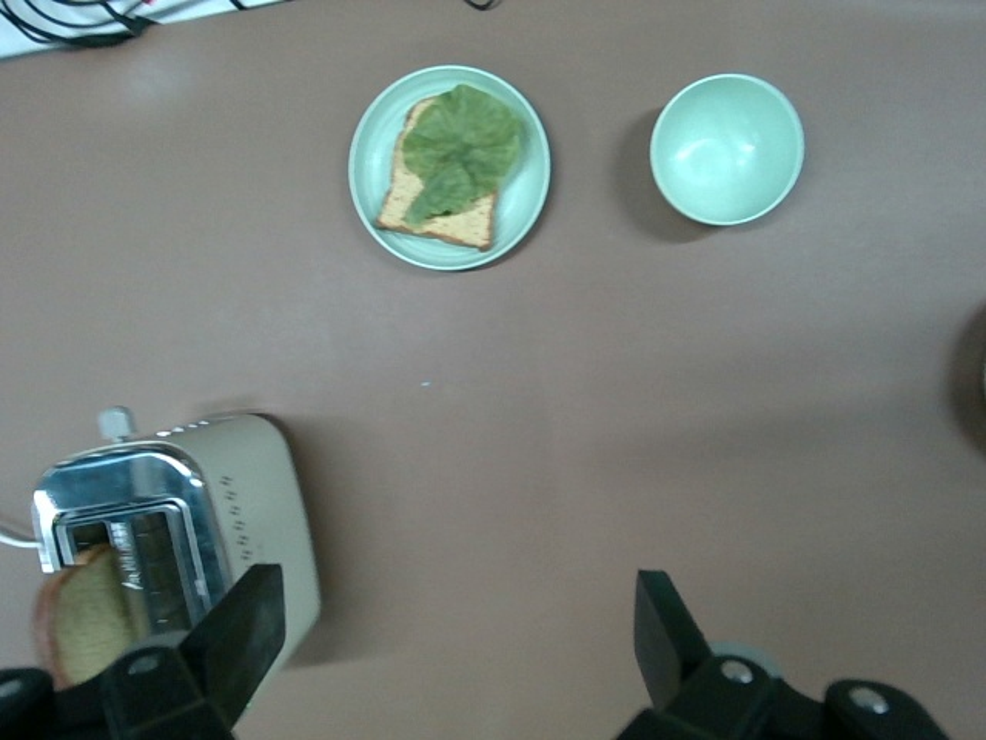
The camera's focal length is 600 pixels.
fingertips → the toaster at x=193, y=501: 38.9 centimeters
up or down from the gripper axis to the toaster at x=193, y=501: down
